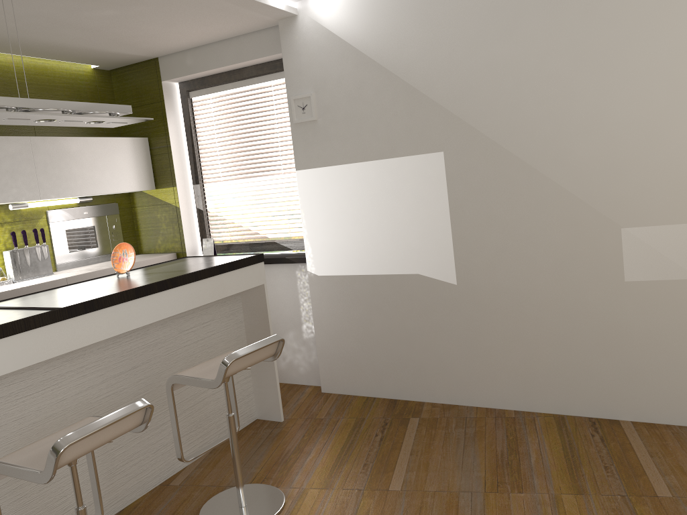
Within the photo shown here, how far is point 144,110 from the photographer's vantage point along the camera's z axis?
4938 mm

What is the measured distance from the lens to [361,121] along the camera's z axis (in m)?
3.91

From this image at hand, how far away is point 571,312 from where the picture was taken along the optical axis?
348 centimetres

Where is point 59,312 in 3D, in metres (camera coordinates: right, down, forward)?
(-1.22, 0.24, 2.54)

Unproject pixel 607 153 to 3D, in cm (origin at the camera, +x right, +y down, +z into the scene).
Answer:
(144, -57, 325)

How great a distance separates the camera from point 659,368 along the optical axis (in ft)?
10.8

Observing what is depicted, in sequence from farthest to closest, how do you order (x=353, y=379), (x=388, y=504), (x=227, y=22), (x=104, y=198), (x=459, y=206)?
(x=104, y=198) → (x=353, y=379) → (x=227, y=22) → (x=459, y=206) → (x=388, y=504)

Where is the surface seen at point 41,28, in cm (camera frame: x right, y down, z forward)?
(-186, -141, 367)

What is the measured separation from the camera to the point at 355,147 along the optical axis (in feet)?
13.0

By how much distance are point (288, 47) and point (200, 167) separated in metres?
1.43

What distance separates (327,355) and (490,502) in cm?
183

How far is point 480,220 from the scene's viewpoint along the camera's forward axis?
143 inches

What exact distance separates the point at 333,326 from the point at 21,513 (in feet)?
7.35

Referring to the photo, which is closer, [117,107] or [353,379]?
[117,107]

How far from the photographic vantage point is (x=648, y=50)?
3073 mm

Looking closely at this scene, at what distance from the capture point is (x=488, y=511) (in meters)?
2.68

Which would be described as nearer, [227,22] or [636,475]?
[636,475]

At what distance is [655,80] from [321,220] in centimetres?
219

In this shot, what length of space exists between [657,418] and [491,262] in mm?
1264

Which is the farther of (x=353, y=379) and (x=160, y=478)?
(x=353, y=379)

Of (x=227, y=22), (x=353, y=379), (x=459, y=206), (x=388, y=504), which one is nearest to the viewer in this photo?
(x=388, y=504)

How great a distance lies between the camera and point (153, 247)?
5152 millimetres

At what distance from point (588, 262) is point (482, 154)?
877mm
